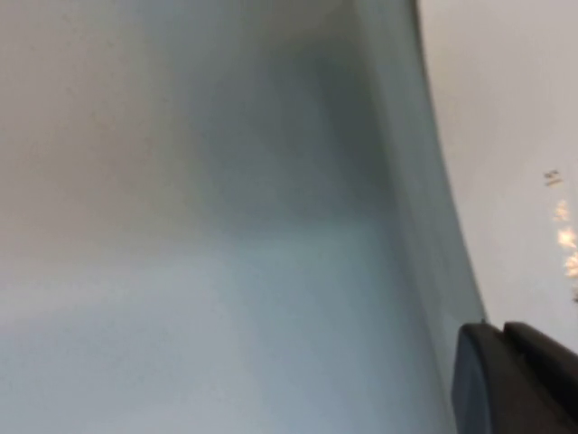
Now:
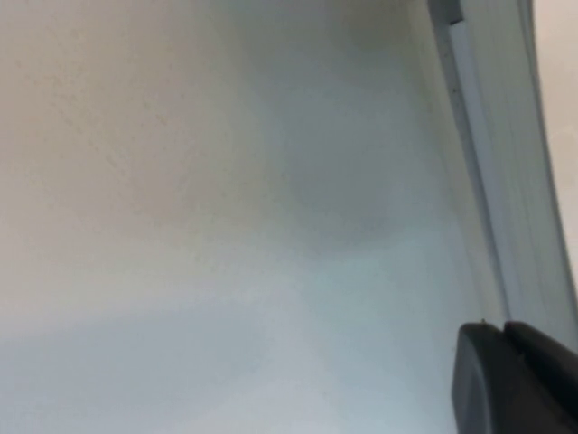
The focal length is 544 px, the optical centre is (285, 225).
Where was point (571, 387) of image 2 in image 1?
on the gripper
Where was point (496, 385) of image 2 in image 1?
on the gripper
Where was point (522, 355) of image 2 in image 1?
on the gripper
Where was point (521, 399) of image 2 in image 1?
on the gripper
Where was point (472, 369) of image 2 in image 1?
on the gripper
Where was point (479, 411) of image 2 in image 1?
on the gripper
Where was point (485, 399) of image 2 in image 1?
on the gripper
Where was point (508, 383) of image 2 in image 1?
on the gripper
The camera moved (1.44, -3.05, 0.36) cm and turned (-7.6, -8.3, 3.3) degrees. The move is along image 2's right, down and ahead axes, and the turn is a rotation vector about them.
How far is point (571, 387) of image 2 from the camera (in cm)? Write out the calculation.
In image 1: it moves with the camera, so can't triangulate
Depth ~ 8.8 cm
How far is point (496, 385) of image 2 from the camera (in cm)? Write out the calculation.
In image 1: it moves with the camera, so can't triangulate
Depth ~ 8.6 cm
